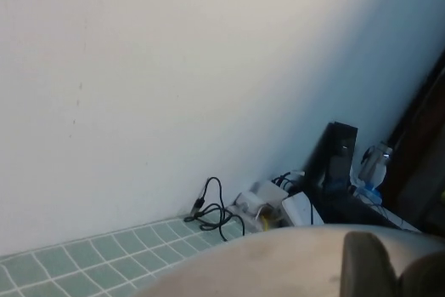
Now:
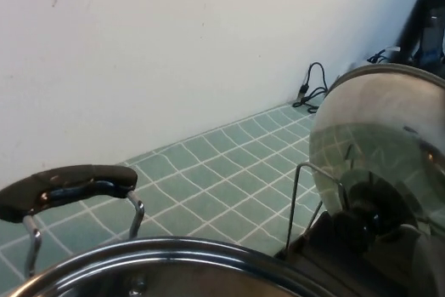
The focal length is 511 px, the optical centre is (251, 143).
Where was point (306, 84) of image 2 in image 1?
[201, 198]
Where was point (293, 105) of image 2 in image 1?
[184, 219]
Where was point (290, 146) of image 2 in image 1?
[168, 267]
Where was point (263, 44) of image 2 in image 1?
[150, 153]
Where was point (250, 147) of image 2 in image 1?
[120, 264]
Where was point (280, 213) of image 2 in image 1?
out of view
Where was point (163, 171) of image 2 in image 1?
out of view
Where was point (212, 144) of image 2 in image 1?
[73, 257]
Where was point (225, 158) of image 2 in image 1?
[84, 276]
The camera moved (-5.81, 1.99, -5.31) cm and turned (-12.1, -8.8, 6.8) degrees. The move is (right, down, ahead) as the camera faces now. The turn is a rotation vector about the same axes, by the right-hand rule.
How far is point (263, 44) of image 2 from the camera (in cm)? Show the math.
Match in image 1: (150, 153)
Lens distortion: small
With the camera's turn undone = (150, 153) rotated by (12.1, 8.8, -6.8) degrees = (224, 52)
Disparity in x = 224 - 263 = -39 px
Pixels from centre = 224 - 251 = -27 px
Depth = (focal length · move right - pixels from centre · move ahead) / disparity = (511 · (-5.81) - (-27) · (-5.31)) / (-39) = (-2968.91 - 143.37) / (-39) = -3112.28 / (-39) = 79.8 cm
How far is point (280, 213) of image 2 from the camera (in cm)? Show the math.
Match in image 1: out of view, so can't triangulate
Estimated depth ≈ 70.4 cm
